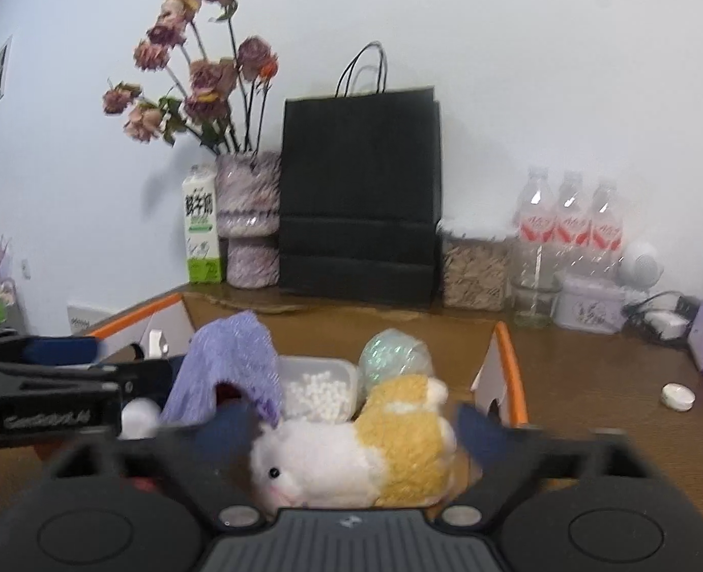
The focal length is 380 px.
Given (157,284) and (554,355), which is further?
(157,284)

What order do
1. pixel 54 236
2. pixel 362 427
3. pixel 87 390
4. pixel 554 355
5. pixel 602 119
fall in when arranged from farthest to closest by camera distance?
pixel 54 236 > pixel 602 119 > pixel 554 355 > pixel 362 427 > pixel 87 390

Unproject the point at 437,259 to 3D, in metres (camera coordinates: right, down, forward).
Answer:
(0.125, -0.039, 0.544)

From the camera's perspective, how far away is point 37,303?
1.18 metres

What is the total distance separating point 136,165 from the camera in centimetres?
81.8

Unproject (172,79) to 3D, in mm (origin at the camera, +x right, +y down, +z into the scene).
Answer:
(-413, -490, 719)

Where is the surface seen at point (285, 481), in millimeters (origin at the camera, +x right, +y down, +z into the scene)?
(-34, 99, 174)

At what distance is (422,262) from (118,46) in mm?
1010

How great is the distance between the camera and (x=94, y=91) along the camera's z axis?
0.81 m

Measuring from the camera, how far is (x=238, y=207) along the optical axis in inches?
23.85

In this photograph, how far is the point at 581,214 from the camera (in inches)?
20.14

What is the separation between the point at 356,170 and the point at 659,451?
0.51 m

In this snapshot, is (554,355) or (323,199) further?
(323,199)

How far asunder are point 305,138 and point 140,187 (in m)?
0.53

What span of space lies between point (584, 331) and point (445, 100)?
1.386 ft

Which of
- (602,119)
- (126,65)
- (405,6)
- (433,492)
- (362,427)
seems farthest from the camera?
(126,65)

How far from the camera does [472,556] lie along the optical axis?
0.141 feet

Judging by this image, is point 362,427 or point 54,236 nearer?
point 362,427

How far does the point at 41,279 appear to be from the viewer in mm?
1122

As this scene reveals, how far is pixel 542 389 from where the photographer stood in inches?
12.53

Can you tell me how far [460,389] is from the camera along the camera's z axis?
31.5cm

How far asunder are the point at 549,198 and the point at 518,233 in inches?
3.80

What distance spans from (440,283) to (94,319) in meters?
1.07
